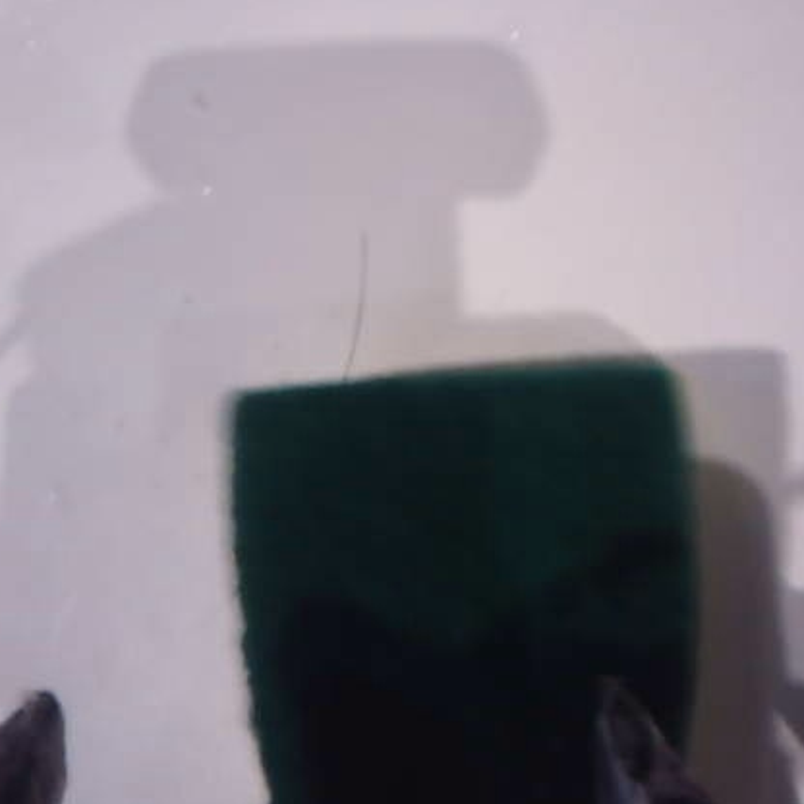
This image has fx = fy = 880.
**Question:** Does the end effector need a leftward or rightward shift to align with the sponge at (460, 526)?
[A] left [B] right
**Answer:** B

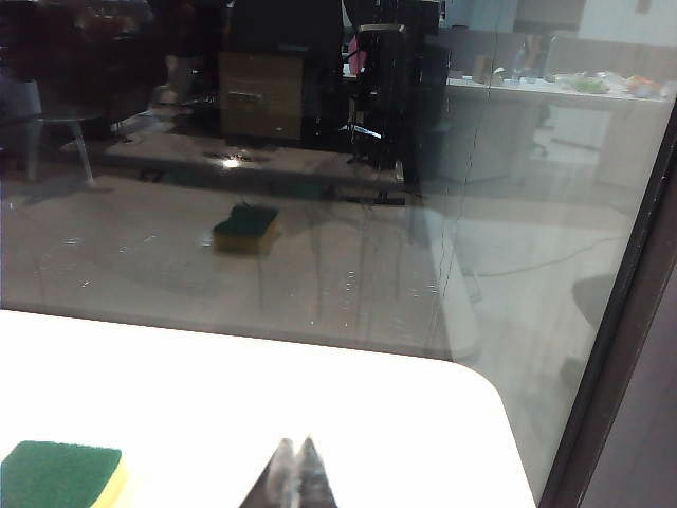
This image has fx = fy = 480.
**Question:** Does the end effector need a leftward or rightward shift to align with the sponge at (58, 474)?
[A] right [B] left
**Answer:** B

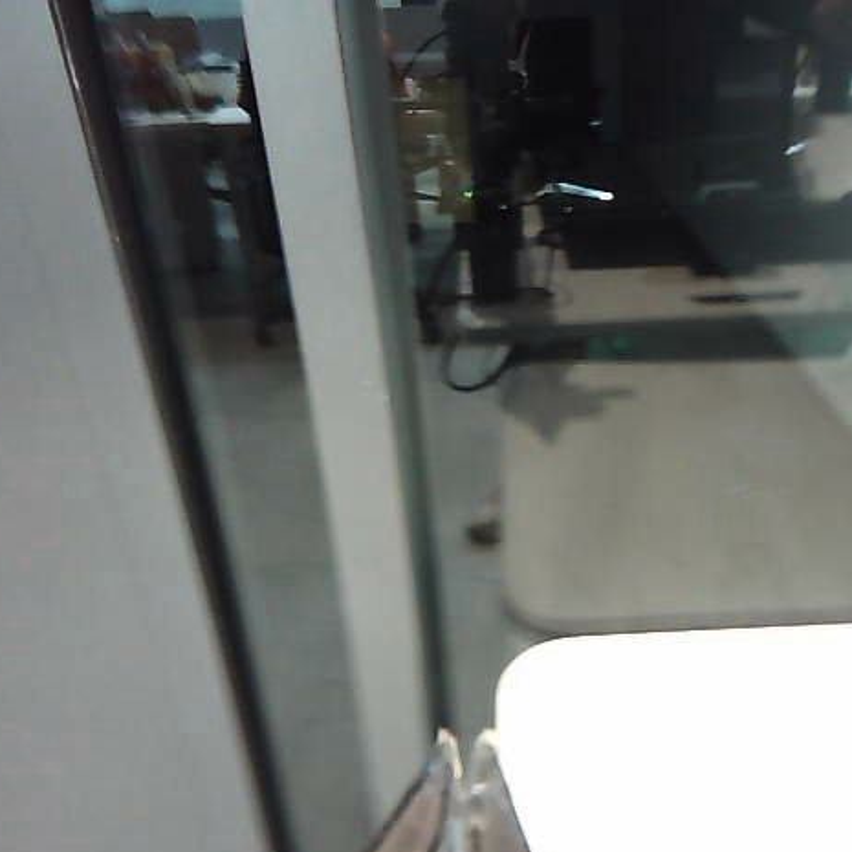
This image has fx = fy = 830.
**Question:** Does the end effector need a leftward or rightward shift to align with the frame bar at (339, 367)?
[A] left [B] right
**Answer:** A

